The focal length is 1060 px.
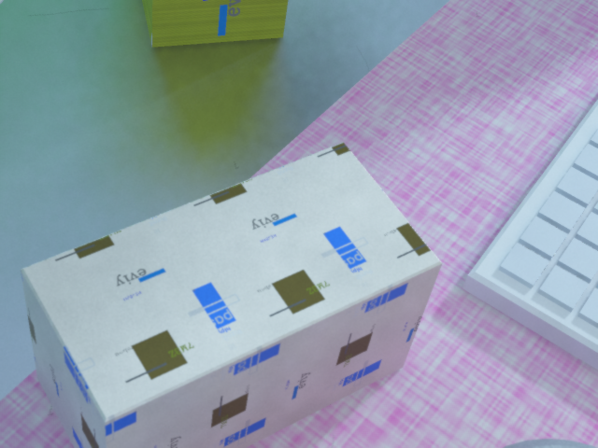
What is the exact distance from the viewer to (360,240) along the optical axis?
379 mm

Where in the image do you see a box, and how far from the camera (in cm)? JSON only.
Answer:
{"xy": [231, 310], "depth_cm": 35.5}

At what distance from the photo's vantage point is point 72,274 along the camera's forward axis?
35.6cm

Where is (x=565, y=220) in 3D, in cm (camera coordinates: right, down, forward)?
(11.9, -0.1, 47.3)

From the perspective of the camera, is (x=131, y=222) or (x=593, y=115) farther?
(x=593, y=115)

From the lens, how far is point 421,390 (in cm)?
43.1

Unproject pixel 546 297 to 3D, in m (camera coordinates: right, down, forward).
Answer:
(0.105, 0.031, 0.449)

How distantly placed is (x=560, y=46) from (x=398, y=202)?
0.151 m

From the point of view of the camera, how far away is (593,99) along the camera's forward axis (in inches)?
21.62

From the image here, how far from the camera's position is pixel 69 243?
0.458 meters

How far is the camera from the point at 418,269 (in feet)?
1.228

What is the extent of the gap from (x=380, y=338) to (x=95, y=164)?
0.167 metres

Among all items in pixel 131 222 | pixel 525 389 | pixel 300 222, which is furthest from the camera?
pixel 131 222

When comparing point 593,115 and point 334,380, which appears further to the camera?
point 593,115

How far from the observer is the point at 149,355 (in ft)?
1.118

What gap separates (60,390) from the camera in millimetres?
377

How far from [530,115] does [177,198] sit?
186 millimetres

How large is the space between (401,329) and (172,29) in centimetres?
21.3
